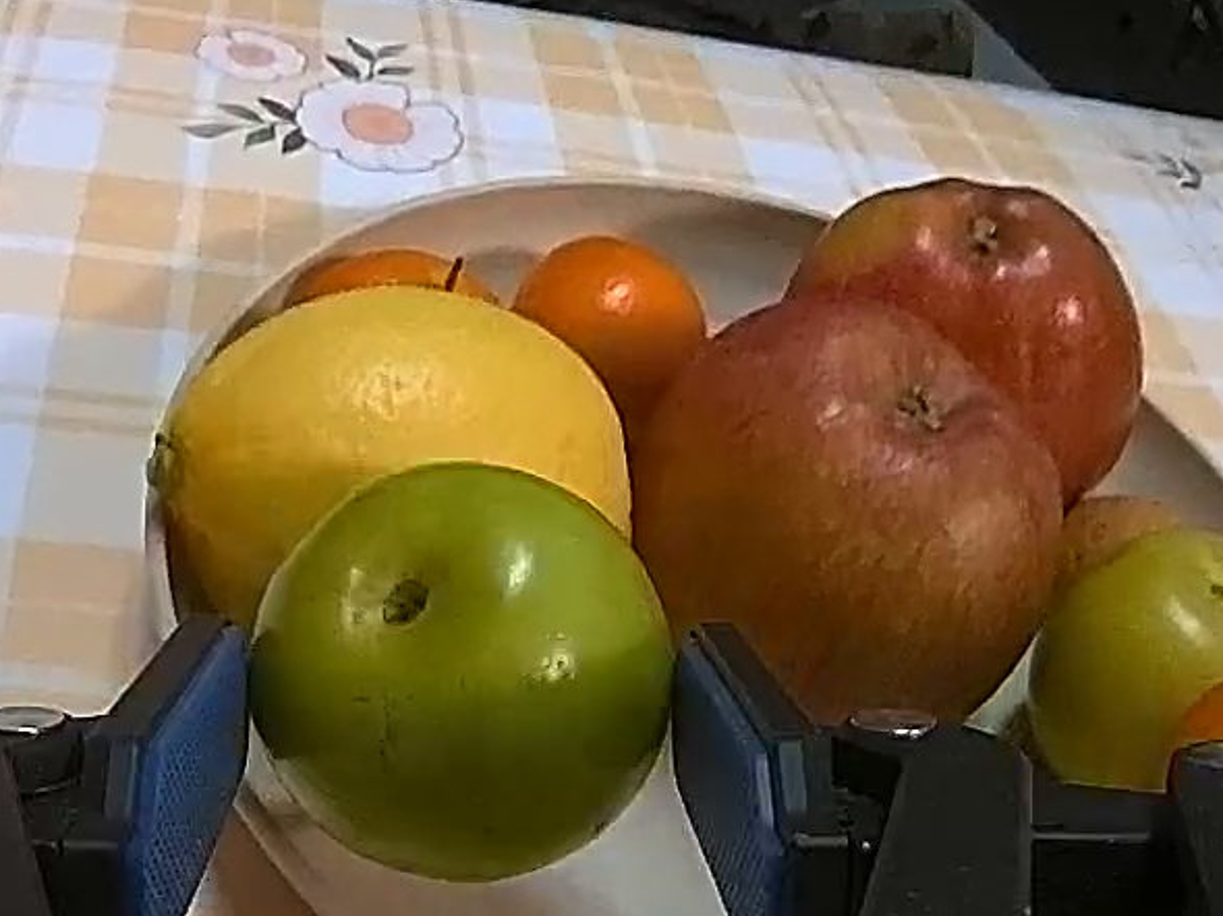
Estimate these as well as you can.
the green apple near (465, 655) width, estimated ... 0.040 meters
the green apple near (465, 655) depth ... 0.138 meters
